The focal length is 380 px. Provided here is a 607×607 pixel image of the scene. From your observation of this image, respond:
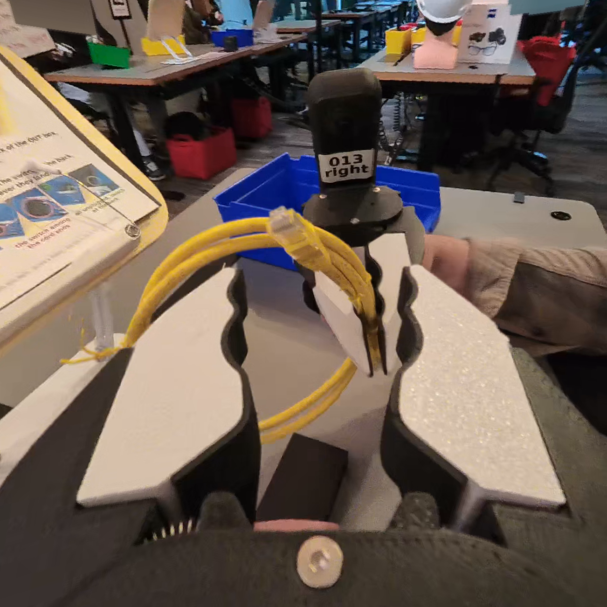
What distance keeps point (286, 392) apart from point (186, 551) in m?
0.361

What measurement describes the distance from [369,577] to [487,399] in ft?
0.140

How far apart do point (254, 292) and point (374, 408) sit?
0.809ft

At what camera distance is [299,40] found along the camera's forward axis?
136.59 inches

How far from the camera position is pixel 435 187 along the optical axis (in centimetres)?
58.5

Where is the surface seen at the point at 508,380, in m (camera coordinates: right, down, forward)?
(0.044, 0.017, 0.079)

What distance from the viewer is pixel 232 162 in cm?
295.5

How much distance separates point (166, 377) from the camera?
8.4 centimetres

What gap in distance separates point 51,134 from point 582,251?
527mm

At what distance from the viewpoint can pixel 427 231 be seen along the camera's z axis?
1.815 ft

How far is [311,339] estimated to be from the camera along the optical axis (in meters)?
0.464

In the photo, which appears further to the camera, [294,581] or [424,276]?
[424,276]

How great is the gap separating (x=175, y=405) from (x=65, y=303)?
27.1cm

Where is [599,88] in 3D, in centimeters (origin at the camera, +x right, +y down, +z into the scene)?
(360.2, -260.8, 434.0)

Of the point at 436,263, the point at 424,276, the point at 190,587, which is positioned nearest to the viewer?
the point at 190,587

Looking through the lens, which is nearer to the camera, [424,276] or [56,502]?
[56,502]

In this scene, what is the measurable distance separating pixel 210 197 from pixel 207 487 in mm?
790

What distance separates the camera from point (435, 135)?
1.730 meters

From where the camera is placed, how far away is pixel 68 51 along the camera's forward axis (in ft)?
7.606

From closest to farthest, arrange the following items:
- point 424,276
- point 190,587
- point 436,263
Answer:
point 190,587, point 424,276, point 436,263

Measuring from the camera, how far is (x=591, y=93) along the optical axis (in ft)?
13.758

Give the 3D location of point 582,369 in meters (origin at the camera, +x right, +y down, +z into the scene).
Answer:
(0.296, 0.070, 0.381)

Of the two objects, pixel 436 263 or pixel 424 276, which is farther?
pixel 436 263
